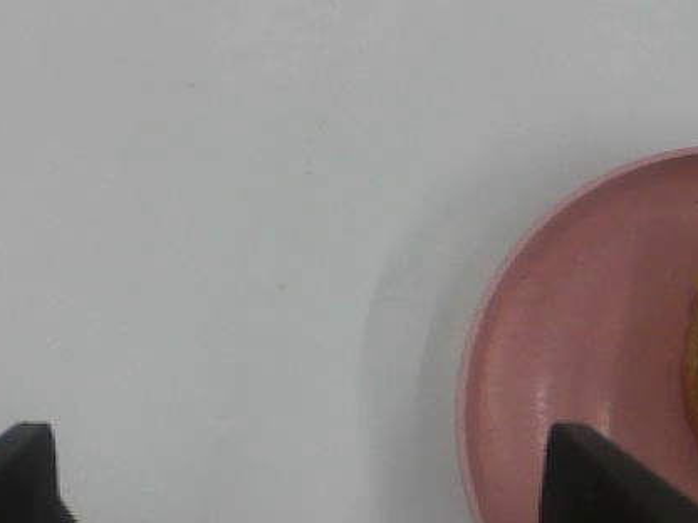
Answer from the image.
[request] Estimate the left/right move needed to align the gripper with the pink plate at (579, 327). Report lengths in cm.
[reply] 11.0 cm right
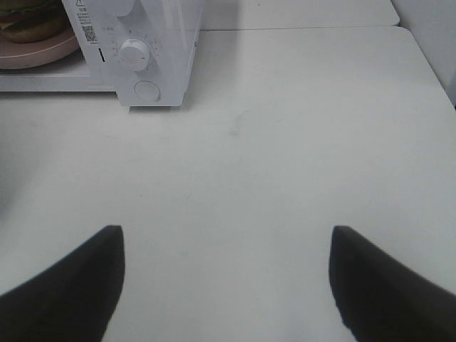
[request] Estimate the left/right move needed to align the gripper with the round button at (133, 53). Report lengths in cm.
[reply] 11.1 cm left
